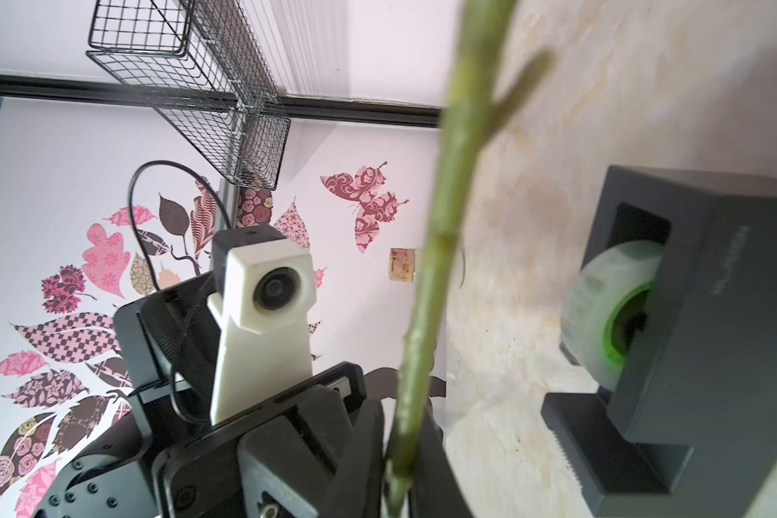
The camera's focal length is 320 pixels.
side offset from the fingertips to the tape ... right: 70 mm
jaw tips to the tape forward along the approach axis ... 25 mm
